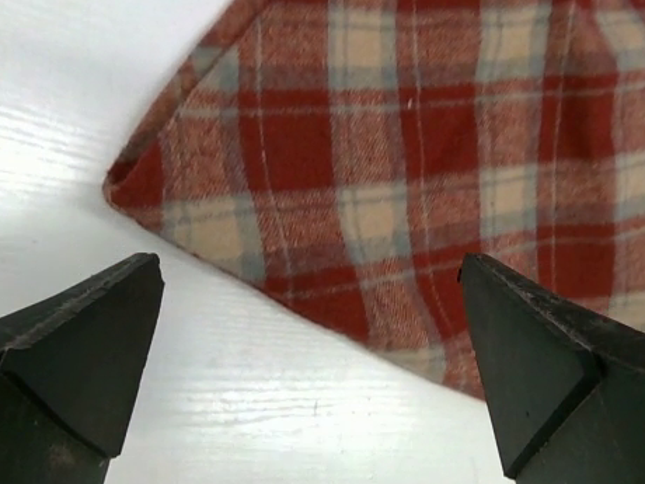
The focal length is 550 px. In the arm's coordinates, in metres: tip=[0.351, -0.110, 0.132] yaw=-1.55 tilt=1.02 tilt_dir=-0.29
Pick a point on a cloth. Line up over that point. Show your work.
Cloth: at (511, 62)
Spot straight below the gripper: (209, 253)
Error right in the picture ≈ 0.171 m
Error up in the picture ≈ 0.107 m
Picture right, in the arm's axes = (cos(yaw), sin(yaw)) = (cos(-1.55), sin(-1.55)) = (0.021, -1.000)
Picture up, in the arm's axes = (-sin(yaw), cos(yaw)) = (1.000, 0.021)
Move = error right × picture right + error up × picture up = 0.171 × (0.021, -1.000) + 0.107 × (1.000, 0.021) = (0.111, -0.169) m
New position = tip + move = (0.351, -0.110) + (0.111, -0.169) = (0.462, -0.279) m
Length of the move = √(0.111² + (-0.169)²) = 0.202 m
Already lined up (within 0.02 m)? 0.202 ≥ 0.02, so no
